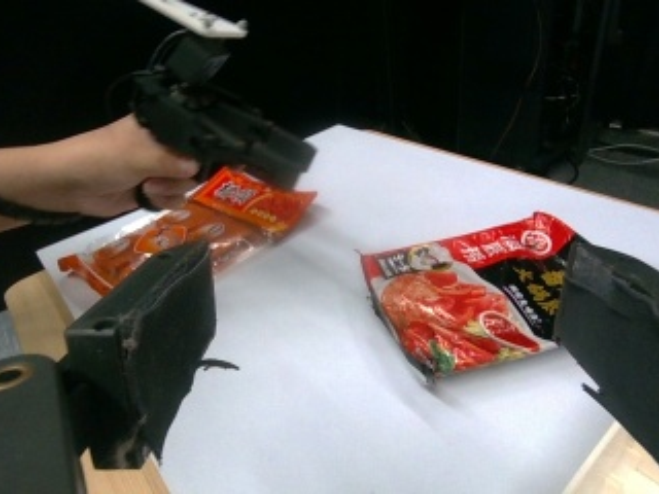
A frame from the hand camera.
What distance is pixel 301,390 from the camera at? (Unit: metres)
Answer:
Approximately 0.334m.
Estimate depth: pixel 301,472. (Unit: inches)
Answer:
Approximately 11.1in.
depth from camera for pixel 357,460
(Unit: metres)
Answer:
Approximately 0.282m.
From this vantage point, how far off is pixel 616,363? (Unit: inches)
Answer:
Approximately 3.1in.
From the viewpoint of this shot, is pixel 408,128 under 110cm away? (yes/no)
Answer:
No.
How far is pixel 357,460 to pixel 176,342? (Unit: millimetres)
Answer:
Approximately 240mm.
